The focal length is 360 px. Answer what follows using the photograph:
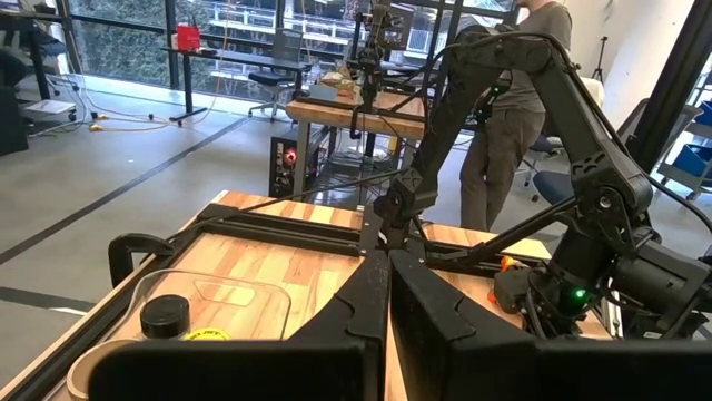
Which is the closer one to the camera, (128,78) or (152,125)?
(152,125)

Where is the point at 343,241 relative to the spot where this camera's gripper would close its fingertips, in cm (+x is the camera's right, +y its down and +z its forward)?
(-3.9, 5.3, 59.4)

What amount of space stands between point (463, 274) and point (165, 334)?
507 mm

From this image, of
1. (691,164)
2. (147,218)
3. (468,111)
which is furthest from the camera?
(691,164)

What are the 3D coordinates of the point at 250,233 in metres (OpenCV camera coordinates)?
(-0.205, 0.056, 0.689)

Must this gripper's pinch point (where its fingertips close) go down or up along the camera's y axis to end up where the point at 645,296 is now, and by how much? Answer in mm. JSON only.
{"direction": "down", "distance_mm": 81}

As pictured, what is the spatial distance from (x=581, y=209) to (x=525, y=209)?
2905 millimetres

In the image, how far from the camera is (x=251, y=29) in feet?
13.365

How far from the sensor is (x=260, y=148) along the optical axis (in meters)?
3.725

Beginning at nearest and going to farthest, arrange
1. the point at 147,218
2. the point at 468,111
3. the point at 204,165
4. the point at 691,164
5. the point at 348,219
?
1. the point at 468,111
2. the point at 348,219
3. the point at 147,218
4. the point at 204,165
5. the point at 691,164

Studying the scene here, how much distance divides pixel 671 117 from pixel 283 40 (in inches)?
162.69

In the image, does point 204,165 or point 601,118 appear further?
point 204,165

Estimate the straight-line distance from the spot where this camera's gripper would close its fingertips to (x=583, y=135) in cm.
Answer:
40.3

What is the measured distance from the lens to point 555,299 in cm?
45.2

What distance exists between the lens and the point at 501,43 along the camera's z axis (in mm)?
448

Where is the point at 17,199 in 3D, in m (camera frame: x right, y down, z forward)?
(-2.174, -0.027, 2.273)

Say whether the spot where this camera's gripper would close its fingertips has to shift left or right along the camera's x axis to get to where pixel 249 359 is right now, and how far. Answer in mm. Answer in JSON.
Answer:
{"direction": "left", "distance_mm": 21}

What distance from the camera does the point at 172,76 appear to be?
4559 mm

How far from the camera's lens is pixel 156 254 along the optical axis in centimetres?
58.0

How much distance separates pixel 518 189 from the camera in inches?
137.19

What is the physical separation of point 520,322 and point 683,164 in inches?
170.11

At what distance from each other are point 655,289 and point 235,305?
521 mm

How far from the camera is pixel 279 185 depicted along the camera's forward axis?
255.9 centimetres

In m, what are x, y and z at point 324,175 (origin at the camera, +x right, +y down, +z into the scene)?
(-0.255, -0.215, 2.720)

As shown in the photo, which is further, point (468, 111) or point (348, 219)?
point (348, 219)

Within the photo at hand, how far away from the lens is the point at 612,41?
412.4cm

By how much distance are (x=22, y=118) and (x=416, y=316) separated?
4.072 m
